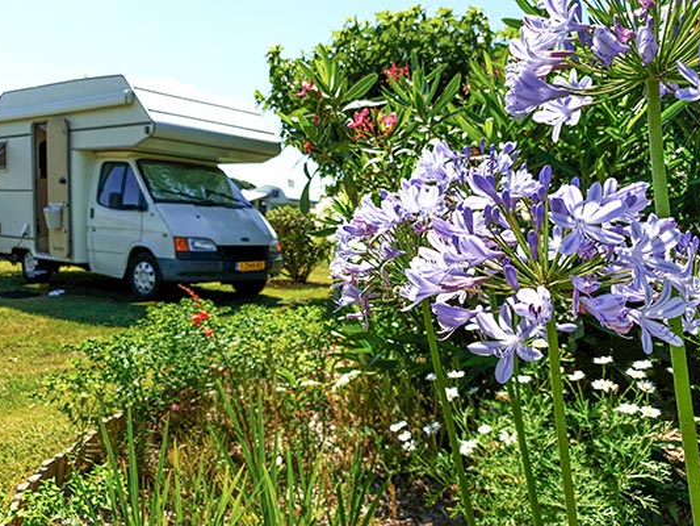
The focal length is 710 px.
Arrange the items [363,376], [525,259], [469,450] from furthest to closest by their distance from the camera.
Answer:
1. [363,376]
2. [469,450]
3. [525,259]

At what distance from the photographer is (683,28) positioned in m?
1.00

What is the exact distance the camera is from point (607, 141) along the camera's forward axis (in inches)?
112

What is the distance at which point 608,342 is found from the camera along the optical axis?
3.06 m

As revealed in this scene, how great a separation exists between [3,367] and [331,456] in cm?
432

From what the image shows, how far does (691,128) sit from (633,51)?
6.70ft

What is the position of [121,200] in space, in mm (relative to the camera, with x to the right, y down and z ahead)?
(-3417, -933, 10670)

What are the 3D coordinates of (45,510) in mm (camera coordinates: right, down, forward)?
(-1013, 824, 2378)

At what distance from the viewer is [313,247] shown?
13469 millimetres

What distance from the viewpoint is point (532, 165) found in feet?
9.67

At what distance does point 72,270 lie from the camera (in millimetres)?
14716

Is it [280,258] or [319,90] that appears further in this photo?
[280,258]

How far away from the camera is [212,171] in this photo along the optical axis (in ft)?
37.2

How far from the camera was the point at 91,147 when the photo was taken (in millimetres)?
10774

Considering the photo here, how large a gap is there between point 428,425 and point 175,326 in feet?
5.03

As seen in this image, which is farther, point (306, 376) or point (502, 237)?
point (306, 376)

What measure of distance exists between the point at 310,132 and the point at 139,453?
1676 mm

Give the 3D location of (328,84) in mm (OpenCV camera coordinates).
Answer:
(-92, -781, 3114)

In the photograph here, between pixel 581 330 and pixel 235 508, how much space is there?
1504 mm

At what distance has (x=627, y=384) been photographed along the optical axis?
3.13 meters

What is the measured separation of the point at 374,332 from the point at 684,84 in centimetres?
238

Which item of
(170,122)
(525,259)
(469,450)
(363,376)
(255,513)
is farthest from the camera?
(170,122)

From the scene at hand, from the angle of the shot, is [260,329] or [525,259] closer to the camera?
[525,259]
